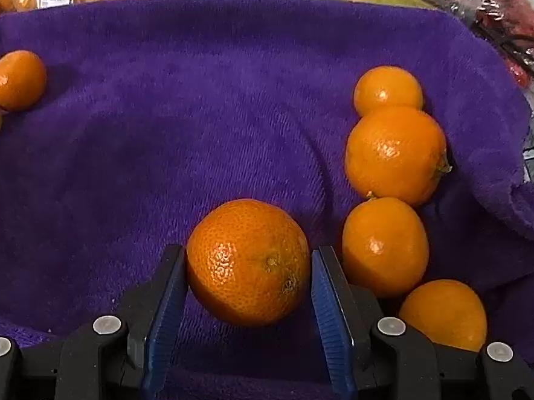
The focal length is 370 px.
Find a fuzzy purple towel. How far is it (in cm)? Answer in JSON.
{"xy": [182, 125], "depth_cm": 18.9}
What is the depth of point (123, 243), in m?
0.149
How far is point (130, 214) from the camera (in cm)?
15.8
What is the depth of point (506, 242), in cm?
10.8
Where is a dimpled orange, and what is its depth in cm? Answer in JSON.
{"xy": [249, 262], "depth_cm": 10.2}
